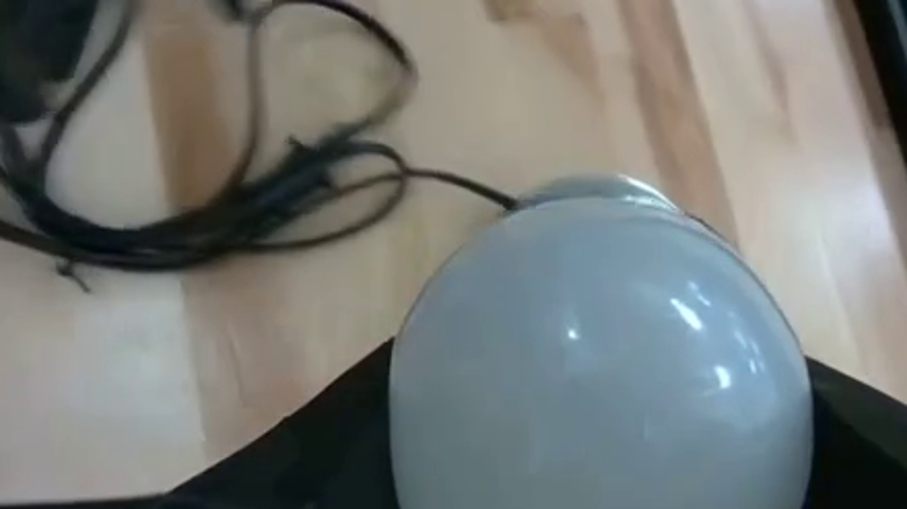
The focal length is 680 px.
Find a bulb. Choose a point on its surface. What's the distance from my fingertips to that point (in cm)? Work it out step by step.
Where the fingertips would meet: pixel (598, 362), depth ≈ 10.9 cm
Bulb: pixel (602, 388), depth ≈ 7.6 cm
Ahead = object depth - fingertip depth = 7.6 - 10.9 = -3.3 cm
Right of the fingertips ≈ -0.3 cm
Down from the fingertips ≈ -0.3 cm
Total distance = sqrt(ahead^2 + right^2 + down^2) = sqrt((-3.3)^2 + (-0.3)^2 + (-0.3)^2) = 3.3 cm
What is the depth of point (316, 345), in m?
0.253
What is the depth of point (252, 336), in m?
0.248
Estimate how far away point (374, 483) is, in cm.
7.4
